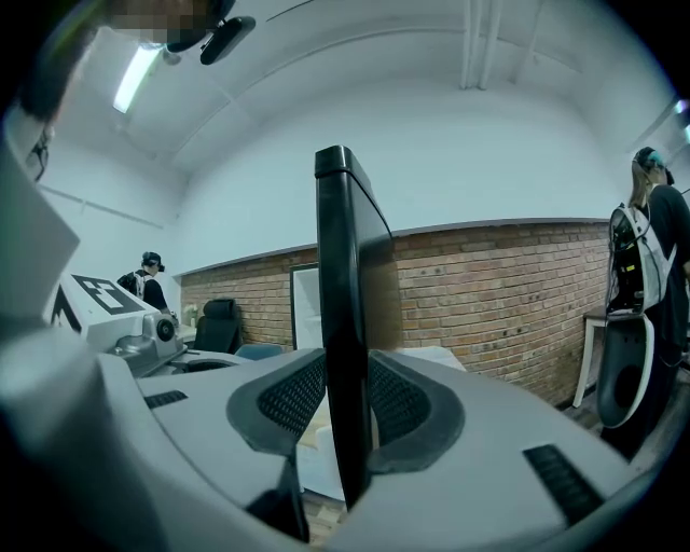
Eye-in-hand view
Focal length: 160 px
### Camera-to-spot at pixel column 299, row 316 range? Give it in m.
0.648 metres

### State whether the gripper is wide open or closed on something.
The gripper looks closed on a thin, upright black object.

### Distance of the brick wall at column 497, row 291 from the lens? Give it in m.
0.755 metres

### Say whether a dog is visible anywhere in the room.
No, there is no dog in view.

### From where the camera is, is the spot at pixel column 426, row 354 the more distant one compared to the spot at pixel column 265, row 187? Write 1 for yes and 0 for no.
0

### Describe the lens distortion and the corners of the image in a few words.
Strong fisheye curve, dark corners

